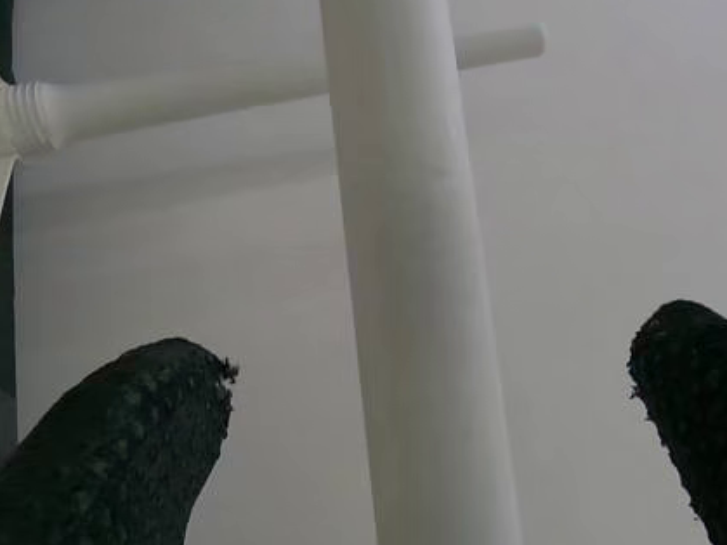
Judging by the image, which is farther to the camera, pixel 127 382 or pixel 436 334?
pixel 436 334

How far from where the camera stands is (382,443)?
14.9 centimetres

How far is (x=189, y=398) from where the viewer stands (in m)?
0.088

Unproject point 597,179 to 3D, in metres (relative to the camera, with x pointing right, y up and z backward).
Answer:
(0.210, 0.083, -0.629)

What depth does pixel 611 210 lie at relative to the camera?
618 millimetres

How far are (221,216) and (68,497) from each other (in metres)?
0.567

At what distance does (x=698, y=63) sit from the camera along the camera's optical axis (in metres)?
0.678

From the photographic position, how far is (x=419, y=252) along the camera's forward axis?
15.3 cm

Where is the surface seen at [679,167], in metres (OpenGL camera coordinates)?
(0.287, 0.095, -0.635)

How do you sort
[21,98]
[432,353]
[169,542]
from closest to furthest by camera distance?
[169,542] < [432,353] < [21,98]

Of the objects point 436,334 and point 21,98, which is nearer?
point 436,334

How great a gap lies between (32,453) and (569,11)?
2.414 ft

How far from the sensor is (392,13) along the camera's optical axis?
0.545 ft

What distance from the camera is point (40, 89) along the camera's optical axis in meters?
0.487

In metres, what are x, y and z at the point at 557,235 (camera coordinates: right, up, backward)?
(0.168, 0.032, -0.610)

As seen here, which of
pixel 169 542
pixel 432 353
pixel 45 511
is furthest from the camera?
pixel 432 353

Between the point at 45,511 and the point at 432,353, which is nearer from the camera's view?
the point at 45,511

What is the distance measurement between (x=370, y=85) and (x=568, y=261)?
47.1 centimetres

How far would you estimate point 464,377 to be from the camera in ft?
0.481

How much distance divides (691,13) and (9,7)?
65.0 cm

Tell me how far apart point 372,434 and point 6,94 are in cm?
41.1

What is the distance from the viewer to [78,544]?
61mm

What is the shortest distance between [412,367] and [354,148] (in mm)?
53
